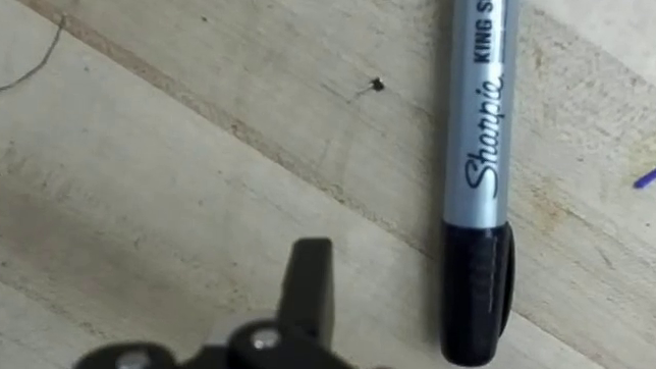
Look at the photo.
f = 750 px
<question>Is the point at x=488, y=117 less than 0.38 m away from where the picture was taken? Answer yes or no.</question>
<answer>yes</answer>
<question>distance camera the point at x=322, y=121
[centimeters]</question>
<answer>25.9 cm</answer>
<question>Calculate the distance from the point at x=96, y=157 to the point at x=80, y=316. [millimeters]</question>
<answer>60 mm</answer>
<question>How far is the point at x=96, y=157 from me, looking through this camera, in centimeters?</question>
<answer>27.0 cm</answer>
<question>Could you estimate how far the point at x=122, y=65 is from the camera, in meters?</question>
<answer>0.263 m</answer>
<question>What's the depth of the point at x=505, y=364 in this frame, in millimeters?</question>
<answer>270 mm</answer>
